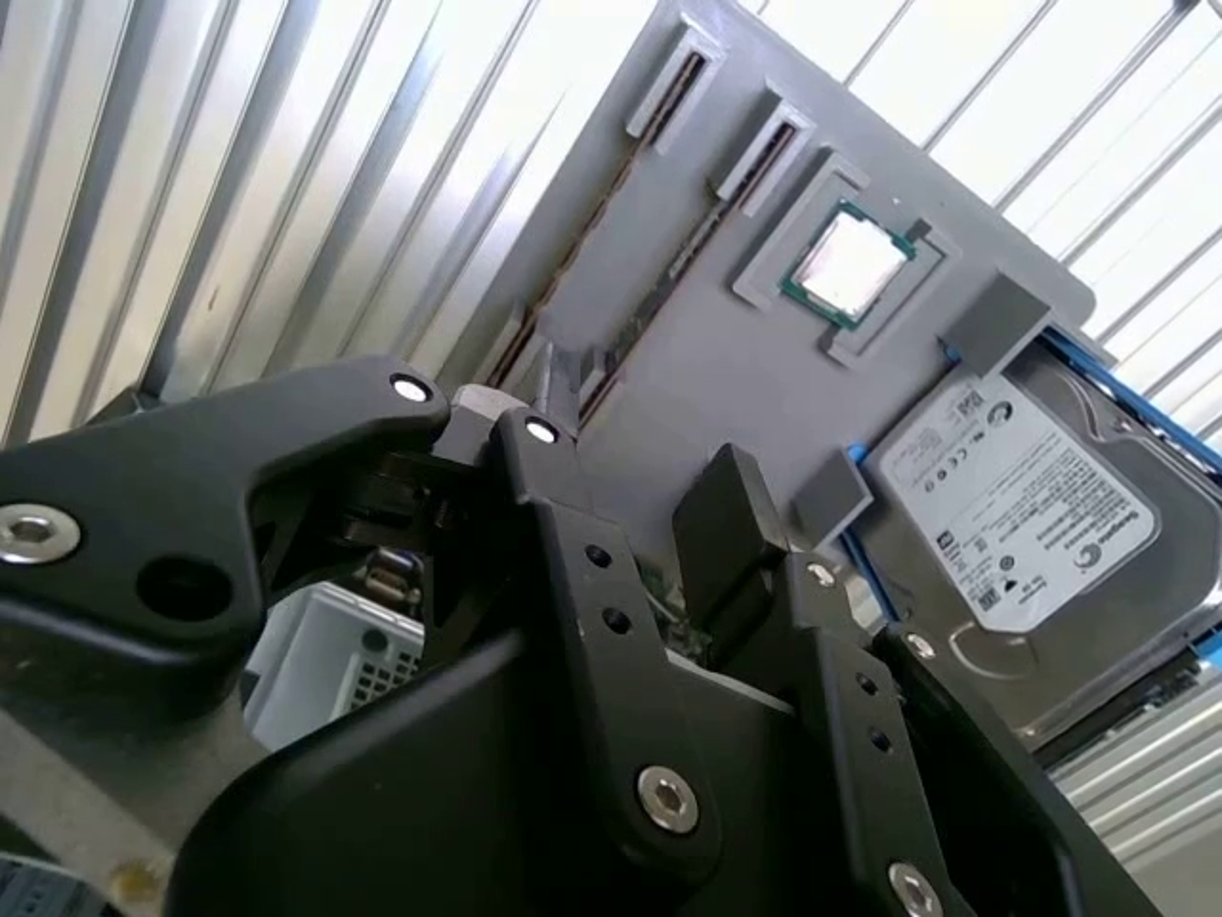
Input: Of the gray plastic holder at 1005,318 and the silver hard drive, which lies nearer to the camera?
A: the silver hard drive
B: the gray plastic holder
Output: A: the silver hard drive
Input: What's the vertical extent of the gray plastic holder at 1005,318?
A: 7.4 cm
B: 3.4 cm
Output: B: 3.4 cm
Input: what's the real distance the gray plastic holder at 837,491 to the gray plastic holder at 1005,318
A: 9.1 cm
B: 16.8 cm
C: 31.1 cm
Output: A: 9.1 cm
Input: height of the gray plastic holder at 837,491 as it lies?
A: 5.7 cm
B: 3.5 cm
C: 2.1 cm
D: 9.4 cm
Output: B: 3.5 cm
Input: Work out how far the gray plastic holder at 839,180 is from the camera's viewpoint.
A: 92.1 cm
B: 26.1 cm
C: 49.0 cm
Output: B: 26.1 cm
